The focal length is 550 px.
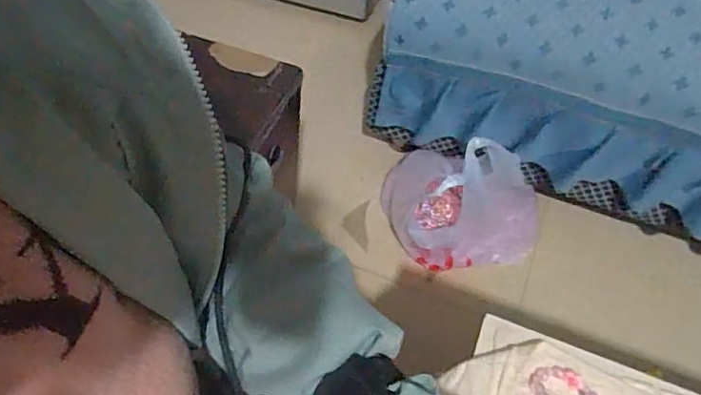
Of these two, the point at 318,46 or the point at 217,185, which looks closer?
the point at 217,185

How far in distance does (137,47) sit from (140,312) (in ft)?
0.404

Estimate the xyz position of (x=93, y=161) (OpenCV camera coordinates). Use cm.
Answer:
(-10.0, -1.4, 20.9)

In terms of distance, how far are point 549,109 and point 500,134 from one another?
0.107 meters

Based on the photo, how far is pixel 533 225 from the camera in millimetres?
1115

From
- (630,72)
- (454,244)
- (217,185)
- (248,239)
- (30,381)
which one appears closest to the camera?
(30,381)

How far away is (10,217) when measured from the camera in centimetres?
19.0

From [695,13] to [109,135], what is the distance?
86.4 cm

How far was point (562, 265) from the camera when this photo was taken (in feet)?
3.683

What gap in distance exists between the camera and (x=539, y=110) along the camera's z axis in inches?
35.92

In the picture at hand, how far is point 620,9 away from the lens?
81.8cm

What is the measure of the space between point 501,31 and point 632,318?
608 millimetres

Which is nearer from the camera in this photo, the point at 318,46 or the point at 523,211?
the point at 523,211

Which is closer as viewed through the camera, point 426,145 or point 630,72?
point 630,72

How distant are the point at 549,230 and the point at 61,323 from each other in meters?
1.073

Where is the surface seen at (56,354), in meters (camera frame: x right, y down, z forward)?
(-0.118, 0.063, 0.213)

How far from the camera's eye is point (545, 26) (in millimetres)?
837

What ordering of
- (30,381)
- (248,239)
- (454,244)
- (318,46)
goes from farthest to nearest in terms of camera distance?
1. (318,46)
2. (454,244)
3. (248,239)
4. (30,381)

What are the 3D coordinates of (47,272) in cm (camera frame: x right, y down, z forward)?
(-11.6, 2.9, 20.3)

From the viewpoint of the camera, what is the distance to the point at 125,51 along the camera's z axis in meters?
0.233

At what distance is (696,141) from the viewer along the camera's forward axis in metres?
0.839

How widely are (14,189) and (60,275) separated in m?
0.039

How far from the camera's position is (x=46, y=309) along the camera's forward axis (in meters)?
0.205
